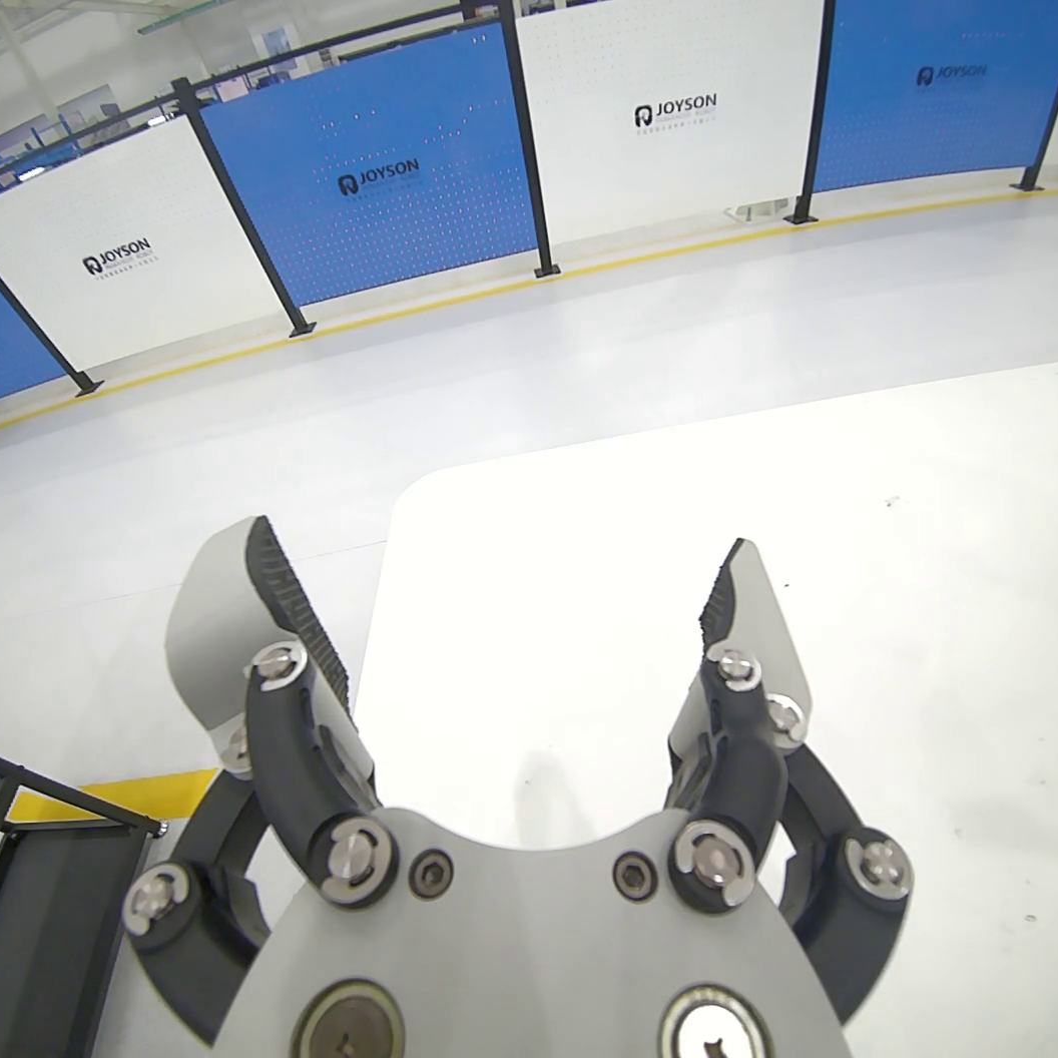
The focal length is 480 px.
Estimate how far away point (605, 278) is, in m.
2.375
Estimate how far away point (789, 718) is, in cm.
8.9
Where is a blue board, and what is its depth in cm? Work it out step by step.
Location: (373, 170)
Edge pixels: (243, 201), (518, 133)
Apparent span = sqrt((518 - 243)**2 + (201 - 133)**2) = 283 px
Actual span ~ 128.3 cm
Depth = focal length * actual span / apparent span = 480 * 128.3 / 283 = 217.6 cm
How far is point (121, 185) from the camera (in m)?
1.954
